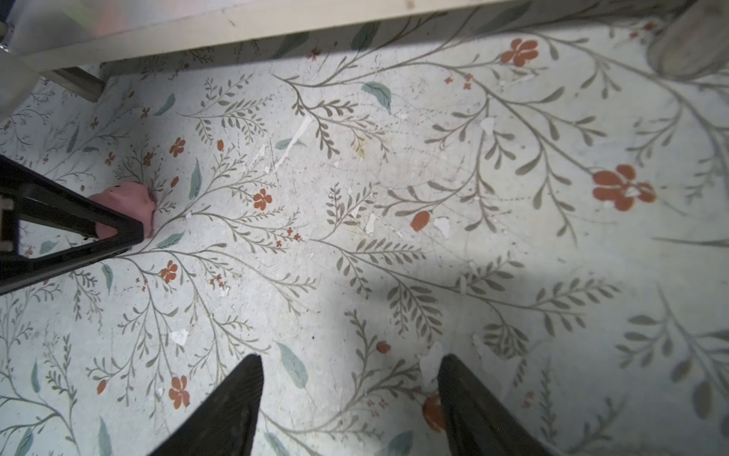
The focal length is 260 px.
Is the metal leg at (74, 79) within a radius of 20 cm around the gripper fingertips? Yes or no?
no
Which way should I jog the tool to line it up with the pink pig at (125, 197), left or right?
Easy: left.
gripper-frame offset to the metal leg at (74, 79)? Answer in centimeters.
Move the gripper 27.4 cm to the left, 9.2 cm up and 22.9 cm forward.
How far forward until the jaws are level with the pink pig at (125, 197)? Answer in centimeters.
It's 11.3 cm.
